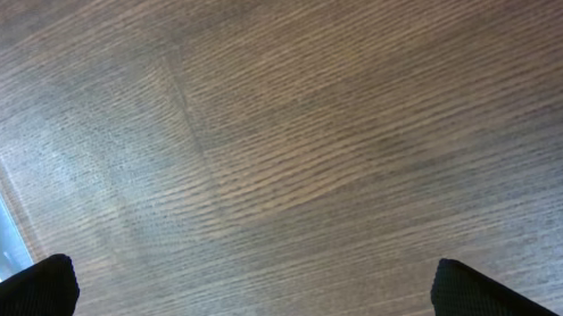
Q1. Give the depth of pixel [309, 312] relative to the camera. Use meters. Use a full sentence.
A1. From the viewpoint of this photo, pixel [309, 312] is 0.206 m away.

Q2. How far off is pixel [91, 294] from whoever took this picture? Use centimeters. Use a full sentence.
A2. Along the camera's viewing axis, pixel [91, 294] is 22.1 cm out.

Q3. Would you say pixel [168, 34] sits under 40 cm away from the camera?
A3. Yes

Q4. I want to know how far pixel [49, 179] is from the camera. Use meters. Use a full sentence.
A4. Pixel [49, 179] appears at a camera distance of 0.212 m.

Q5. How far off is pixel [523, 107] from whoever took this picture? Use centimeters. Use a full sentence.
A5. Pixel [523, 107] is at a depth of 17.7 cm.

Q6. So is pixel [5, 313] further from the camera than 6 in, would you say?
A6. No

